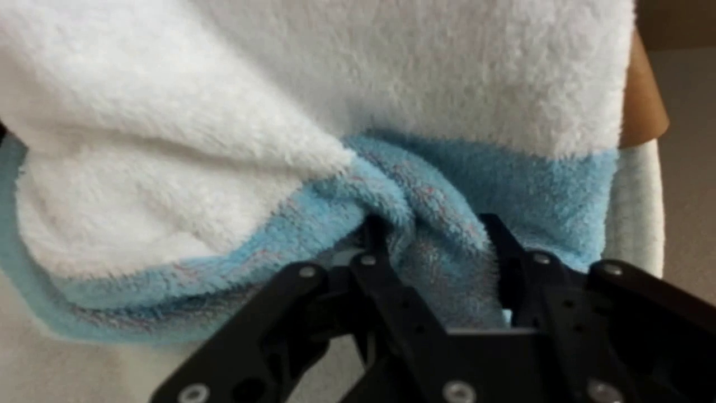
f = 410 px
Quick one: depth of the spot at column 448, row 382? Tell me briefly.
The depth of the spot at column 448, row 382 is 71 mm.
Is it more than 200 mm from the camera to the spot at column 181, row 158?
Nope.
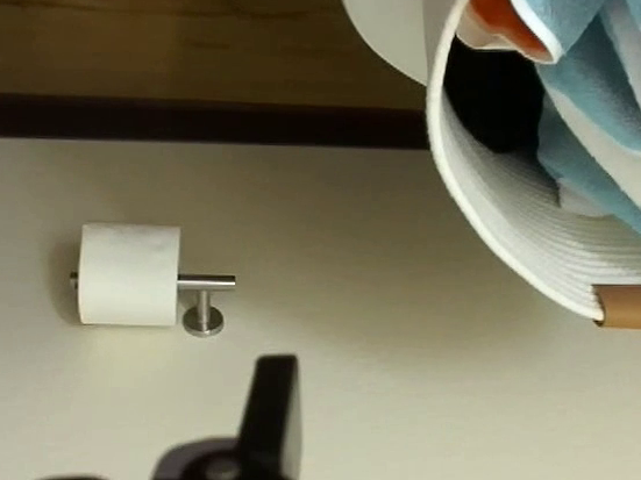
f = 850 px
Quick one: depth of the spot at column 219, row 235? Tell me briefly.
The depth of the spot at column 219, row 235 is 1201 mm.
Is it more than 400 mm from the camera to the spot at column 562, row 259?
Yep.
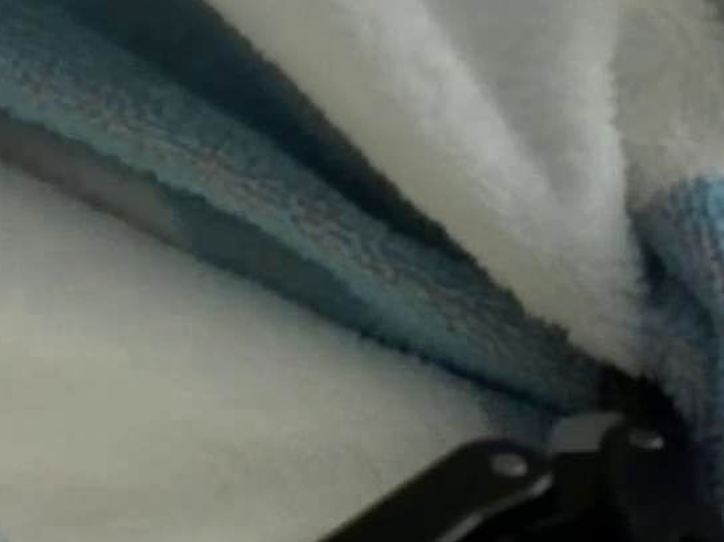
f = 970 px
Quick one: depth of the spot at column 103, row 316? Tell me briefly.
The depth of the spot at column 103, row 316 is 156 mm.
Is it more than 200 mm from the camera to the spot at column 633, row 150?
Nope.
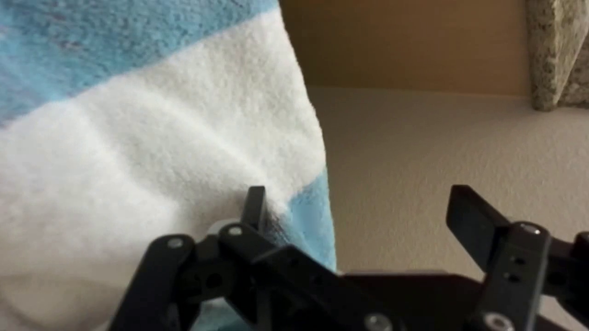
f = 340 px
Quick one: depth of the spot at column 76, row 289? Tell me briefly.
The depth of the spot at column 76, row 289 is 130 mm.
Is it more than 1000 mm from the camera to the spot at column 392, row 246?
Nope.
